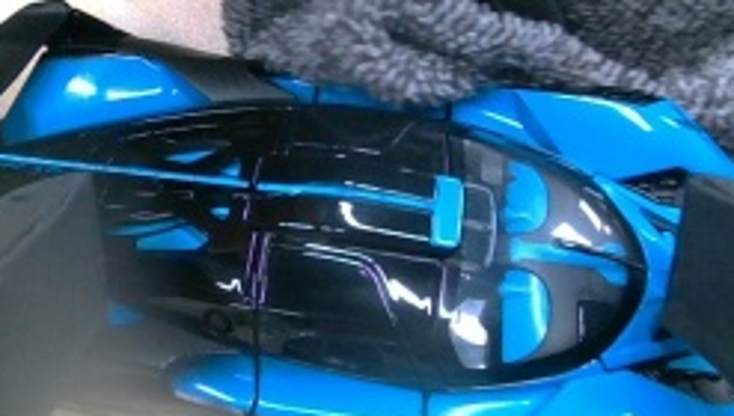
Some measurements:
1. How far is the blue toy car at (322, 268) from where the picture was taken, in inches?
3.7 inches
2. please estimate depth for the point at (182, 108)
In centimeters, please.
11.1 centimeters
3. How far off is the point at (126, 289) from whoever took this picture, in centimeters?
9.8 centimeters
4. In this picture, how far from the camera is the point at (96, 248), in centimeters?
8.2 centimeters
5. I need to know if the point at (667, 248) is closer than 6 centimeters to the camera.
no
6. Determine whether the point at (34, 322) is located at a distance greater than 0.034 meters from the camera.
yes
